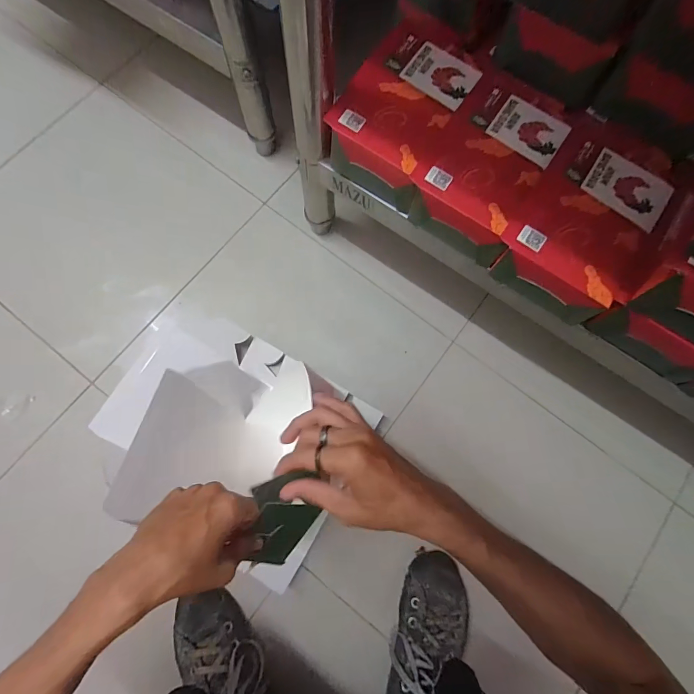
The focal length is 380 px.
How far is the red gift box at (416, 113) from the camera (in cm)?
43.2
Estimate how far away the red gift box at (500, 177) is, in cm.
42.3
